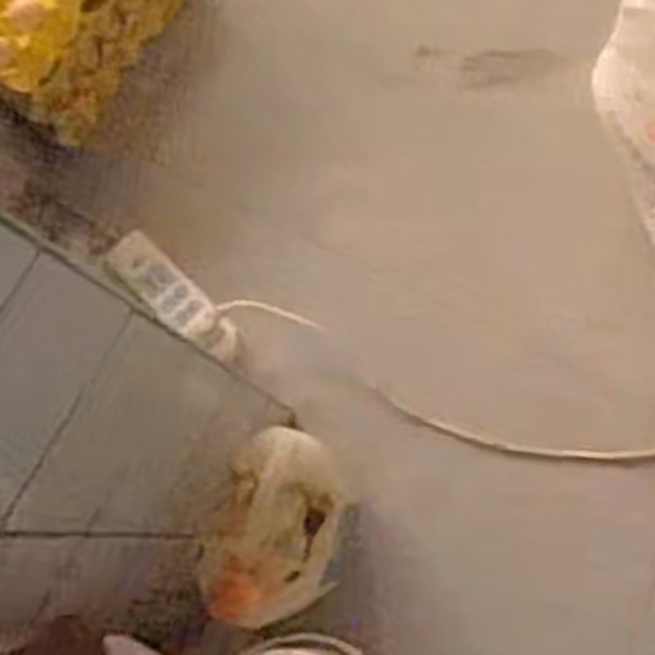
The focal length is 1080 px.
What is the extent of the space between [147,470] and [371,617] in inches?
14.75

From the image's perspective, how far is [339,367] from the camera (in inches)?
52.98

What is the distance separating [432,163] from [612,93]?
11.39 inches

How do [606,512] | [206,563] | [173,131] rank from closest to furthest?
[206,563] < [606,512] < [173,131]

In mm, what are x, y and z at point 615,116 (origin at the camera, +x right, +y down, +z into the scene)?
(345, -251, 1254)

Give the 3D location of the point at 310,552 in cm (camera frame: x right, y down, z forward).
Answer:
(-1.3, 21.6, 111.5)

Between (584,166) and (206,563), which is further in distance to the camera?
(584,166)

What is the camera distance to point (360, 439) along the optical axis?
1328mm

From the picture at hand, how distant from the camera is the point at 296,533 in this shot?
1110mm

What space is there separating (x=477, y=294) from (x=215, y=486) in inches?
18.06

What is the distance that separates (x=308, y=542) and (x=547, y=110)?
26.16 inches

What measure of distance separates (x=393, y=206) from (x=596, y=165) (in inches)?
10.93

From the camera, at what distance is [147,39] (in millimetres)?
1430

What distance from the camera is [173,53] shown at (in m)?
1.433

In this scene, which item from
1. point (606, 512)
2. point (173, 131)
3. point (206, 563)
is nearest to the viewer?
point (206, 563)

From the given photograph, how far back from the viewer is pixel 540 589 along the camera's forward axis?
50.94 inches

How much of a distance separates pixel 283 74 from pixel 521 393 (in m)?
0.531

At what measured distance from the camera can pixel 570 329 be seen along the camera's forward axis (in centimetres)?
136.0

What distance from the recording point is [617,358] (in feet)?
4.382

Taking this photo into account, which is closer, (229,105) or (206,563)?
(206,563)

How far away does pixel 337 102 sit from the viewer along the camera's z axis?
145.5cm

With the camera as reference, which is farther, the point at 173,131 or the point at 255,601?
the point at 173,131

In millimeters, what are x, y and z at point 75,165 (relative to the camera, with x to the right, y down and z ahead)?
(-310, -205, 1391)
